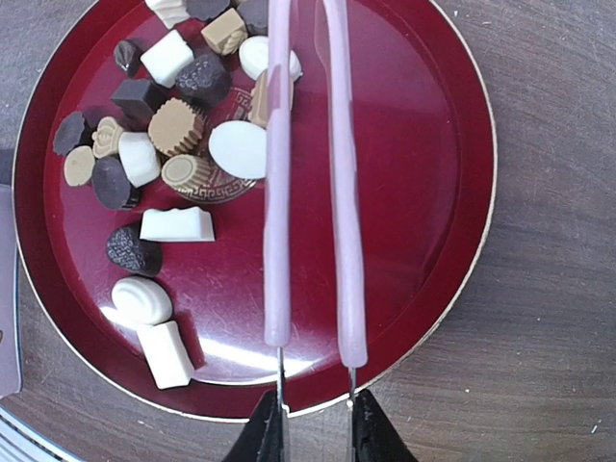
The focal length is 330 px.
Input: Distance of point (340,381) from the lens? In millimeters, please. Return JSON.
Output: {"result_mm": 155}
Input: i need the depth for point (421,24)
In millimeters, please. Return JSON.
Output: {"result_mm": 162}
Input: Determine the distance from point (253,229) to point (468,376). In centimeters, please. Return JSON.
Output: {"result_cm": 15.3}
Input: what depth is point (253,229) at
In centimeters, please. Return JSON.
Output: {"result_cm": 17.3}
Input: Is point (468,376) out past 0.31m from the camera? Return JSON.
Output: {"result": false}
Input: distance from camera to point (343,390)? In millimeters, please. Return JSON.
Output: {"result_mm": 148}
